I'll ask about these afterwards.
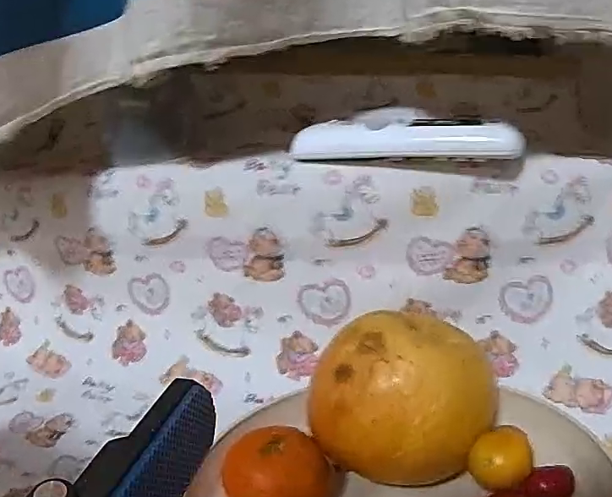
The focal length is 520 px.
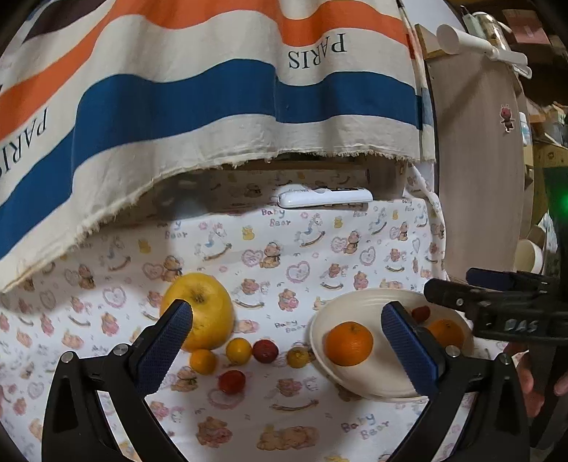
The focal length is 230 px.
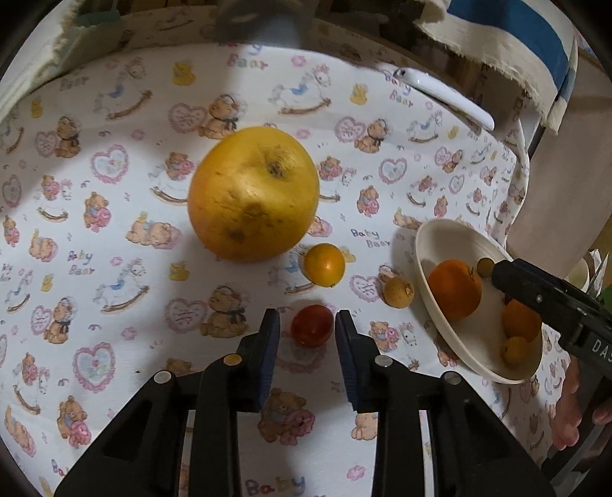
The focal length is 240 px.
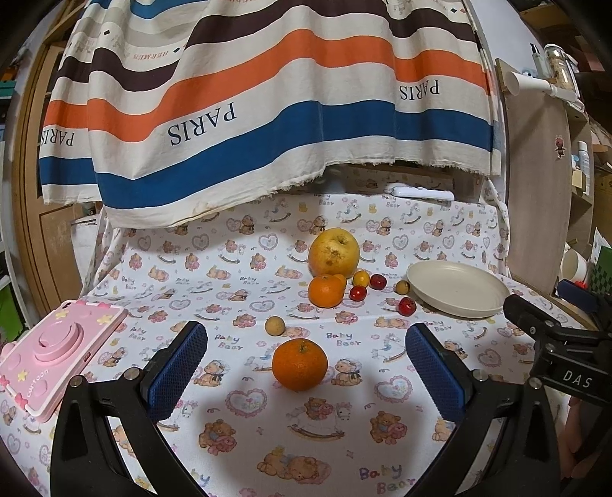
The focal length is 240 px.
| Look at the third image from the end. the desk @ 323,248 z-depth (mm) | 327 |
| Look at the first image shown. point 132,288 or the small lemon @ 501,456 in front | small lemon @ 501,456 |
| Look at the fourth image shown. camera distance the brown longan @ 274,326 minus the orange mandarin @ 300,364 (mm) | 81 |
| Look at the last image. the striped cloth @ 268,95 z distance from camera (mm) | 300 |
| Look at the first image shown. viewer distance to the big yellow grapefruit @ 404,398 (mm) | 205 |
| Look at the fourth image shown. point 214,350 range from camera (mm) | 232 |
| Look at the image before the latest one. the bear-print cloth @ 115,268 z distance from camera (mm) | 135 |
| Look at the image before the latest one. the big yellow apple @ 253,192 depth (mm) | 115 |
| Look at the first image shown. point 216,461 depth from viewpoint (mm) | 238 |
